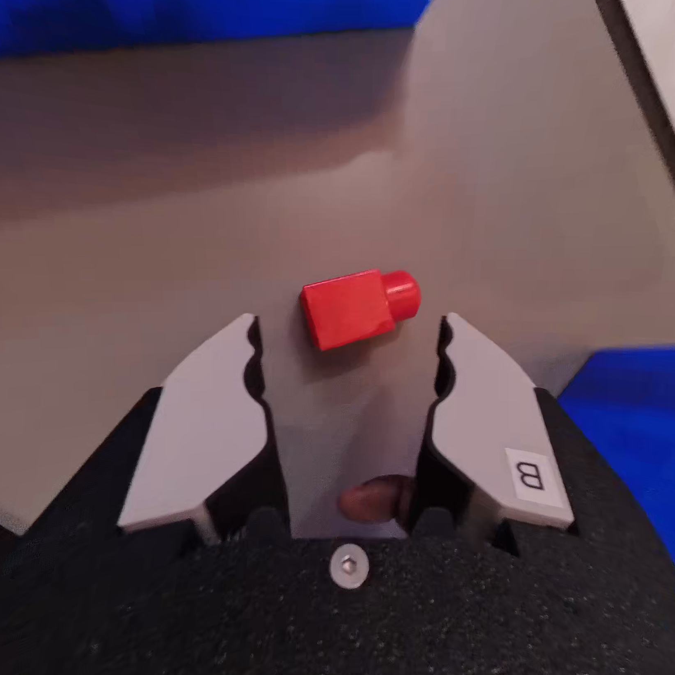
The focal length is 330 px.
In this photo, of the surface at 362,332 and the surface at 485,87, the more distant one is the surface at 485,87.
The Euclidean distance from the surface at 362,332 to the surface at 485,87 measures 172mm.
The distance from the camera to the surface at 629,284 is 216mm.
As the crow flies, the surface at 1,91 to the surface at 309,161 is 141mm.
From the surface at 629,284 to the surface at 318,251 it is 213mm.
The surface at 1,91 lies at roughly 161mm from the camera.
